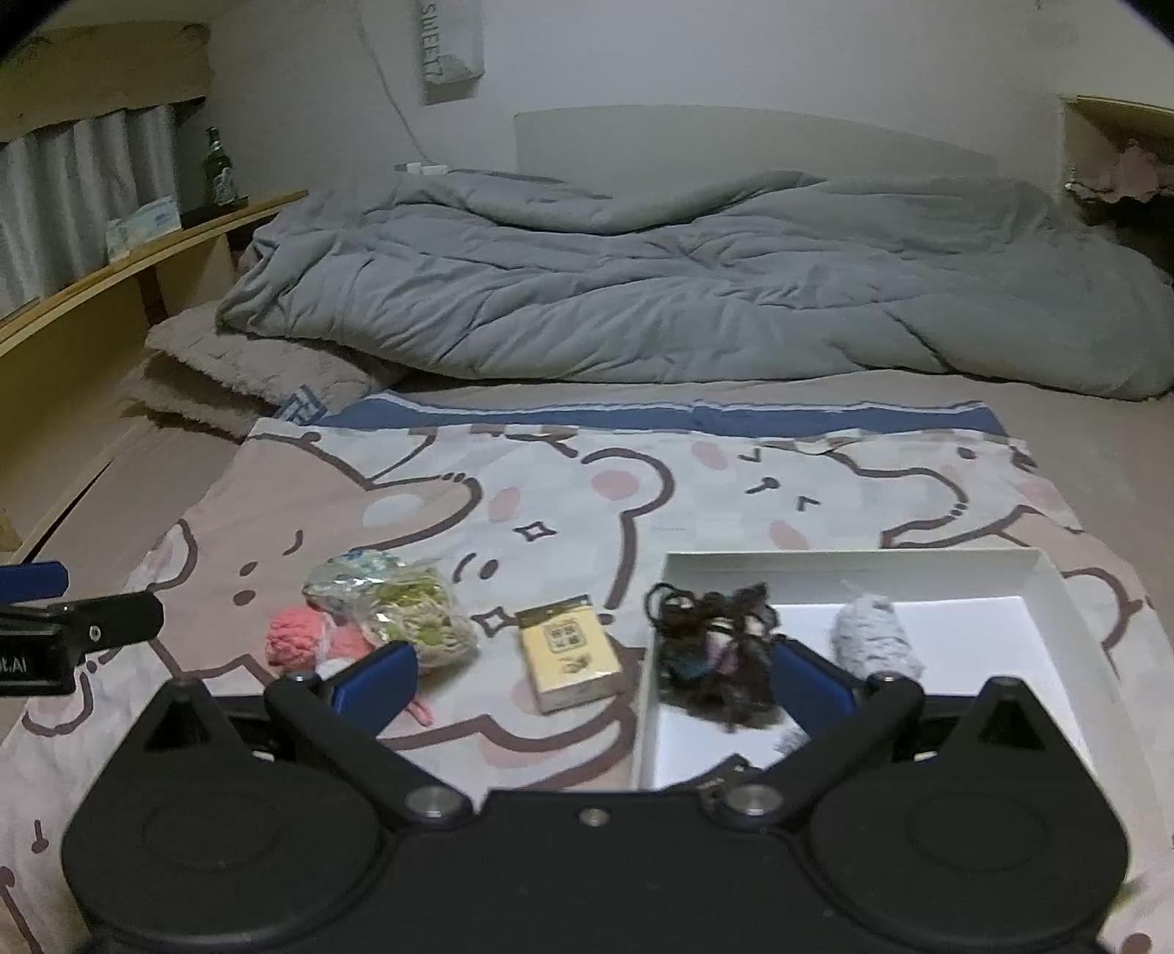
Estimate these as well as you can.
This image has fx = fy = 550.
Edge to edge, the yellow box at (572,664) spans 2.2 inches.
As the crow flies, the white box at (980,614) to the grey duvet at (776,276) is 23.0 inches.
Of the grey duvet at (776,276) and the white box at (980,614), the more distant from the viewpoint is the grey duvet.
